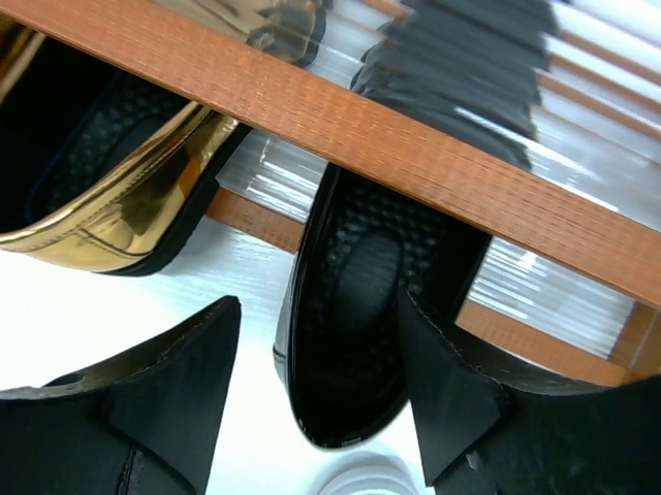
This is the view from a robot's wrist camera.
Between the point at column 14, row 136 and the point at column 422, row 367, the object deeper in the scene is the point at column 14, row 136.
The difference in camera distance, the point at column 143, row 261 minus the point at column 492, row 448, is 148 millimetres.
The estimated distance from the point at column 492, row 448 to the point at column 457, row 423 is 18 millimetres.
